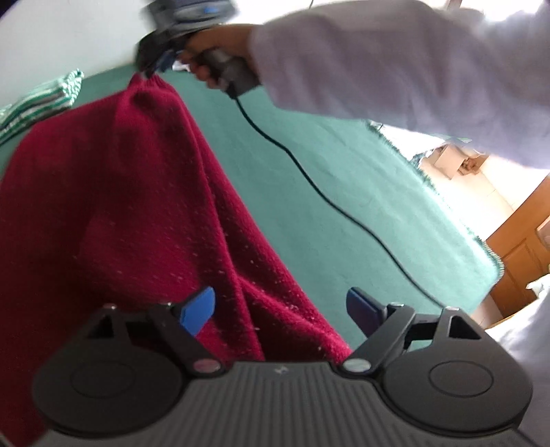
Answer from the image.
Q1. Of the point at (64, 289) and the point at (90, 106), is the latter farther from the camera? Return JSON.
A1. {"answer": true}

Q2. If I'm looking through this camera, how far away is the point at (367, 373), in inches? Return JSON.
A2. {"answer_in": 2.3}

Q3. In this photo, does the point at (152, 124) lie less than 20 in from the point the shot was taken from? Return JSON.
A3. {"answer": true}

